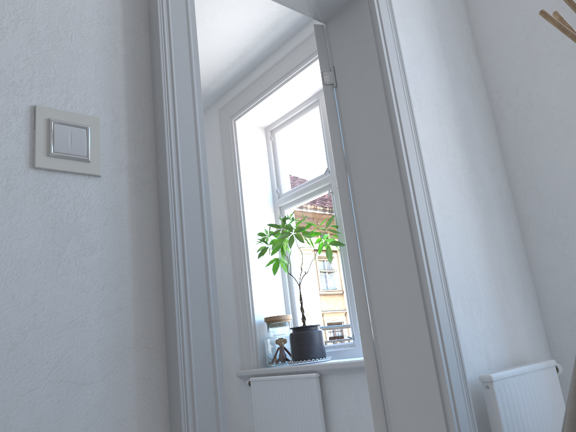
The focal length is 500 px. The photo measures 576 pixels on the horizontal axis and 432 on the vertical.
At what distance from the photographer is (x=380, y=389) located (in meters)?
1.63

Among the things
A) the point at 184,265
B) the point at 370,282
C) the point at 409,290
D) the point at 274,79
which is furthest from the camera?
the point at 274,79

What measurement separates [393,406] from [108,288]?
1033mm

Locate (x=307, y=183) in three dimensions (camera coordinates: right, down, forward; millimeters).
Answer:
(149, -273, 3731)

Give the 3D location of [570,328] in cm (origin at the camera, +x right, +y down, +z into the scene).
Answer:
(111, 42, 196)

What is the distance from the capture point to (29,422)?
81 centimetres

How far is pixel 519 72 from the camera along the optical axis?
7.19 feet

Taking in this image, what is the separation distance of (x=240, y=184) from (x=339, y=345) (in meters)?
1.41

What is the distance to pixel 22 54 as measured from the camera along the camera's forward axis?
0.97 m

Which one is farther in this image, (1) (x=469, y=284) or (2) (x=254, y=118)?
(2) (x=254, y=118)

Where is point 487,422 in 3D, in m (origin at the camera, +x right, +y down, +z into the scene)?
(0.64, 0.65, 1.61)

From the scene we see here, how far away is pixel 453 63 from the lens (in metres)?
2.17

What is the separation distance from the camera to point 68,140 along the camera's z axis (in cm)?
97

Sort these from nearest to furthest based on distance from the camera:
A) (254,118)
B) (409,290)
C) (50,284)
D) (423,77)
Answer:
(50,284), (409,290), (423,77), (254,118)

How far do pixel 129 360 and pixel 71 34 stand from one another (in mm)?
680

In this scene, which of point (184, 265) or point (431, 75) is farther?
point (431, 75)

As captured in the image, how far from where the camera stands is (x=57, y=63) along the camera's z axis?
1009mm

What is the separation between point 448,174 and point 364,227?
1.37 feet

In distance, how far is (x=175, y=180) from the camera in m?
1.05

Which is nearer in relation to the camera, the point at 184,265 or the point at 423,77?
the point at 184,265

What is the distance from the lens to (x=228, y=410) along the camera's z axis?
3715 millimetres

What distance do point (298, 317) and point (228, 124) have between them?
1.62 m

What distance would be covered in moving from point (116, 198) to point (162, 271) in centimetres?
18
